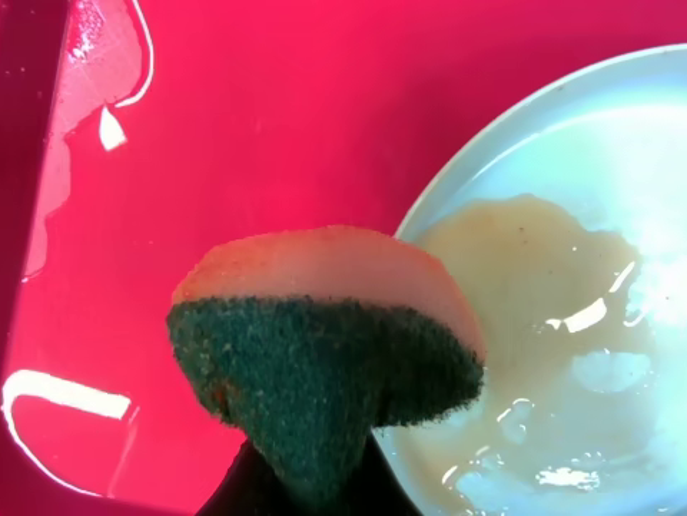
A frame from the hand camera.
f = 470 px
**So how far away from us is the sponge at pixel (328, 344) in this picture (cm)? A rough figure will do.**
7 cm

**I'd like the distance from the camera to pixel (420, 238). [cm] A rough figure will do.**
15 cm

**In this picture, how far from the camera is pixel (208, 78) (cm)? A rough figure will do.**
13 cm

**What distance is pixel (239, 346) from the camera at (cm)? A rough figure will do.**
7 cm

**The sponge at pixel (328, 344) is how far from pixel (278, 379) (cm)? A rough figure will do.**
1 cm

